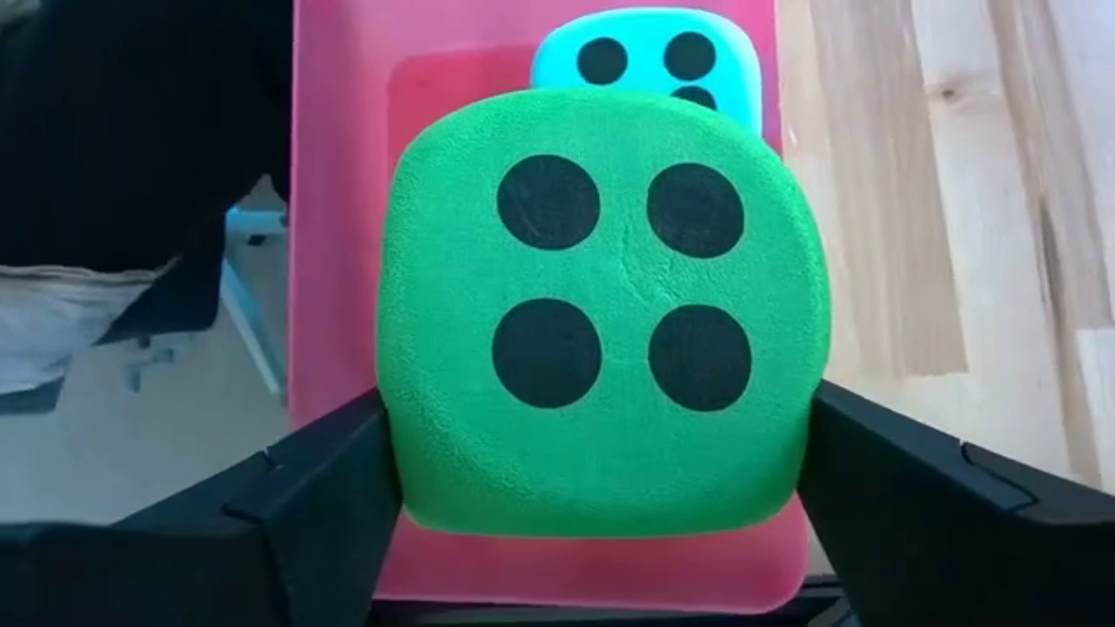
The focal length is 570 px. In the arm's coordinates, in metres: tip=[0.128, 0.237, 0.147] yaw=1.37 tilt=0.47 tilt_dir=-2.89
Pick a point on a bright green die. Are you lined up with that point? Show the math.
Bright green die: pixel (600, 314)
Spot straight below the gripper: (609, 405)
Error right in the picture ~ 0.001 m
Error up in the picture ~ 0.016 m
Picture right, in the arm's axes = (cos(yaw), sin(yaw)) = (cos(1.37), sin(1.37)) = (0.199, 0.980)
Picture up, in the arm's axes = (-sin(yaw), cos(yaw)) = (-0.980, 0.199)
Move = error right * picture right + error up * picture up = 0.001 * (0.199, 0.980) + 0.016 * (-0.980, 0.199) = (-0.015, 0.004) m
Target = tip + move = (0.128, 0.237) + (-0.015, 0.004) = (0.113, 0.241) m
Length of the move = sqrt((-0.015)**2 + 0.004**2) = 0.016 m
Lined up (within 0.02 m)? 0.016 < 0.02, so yes
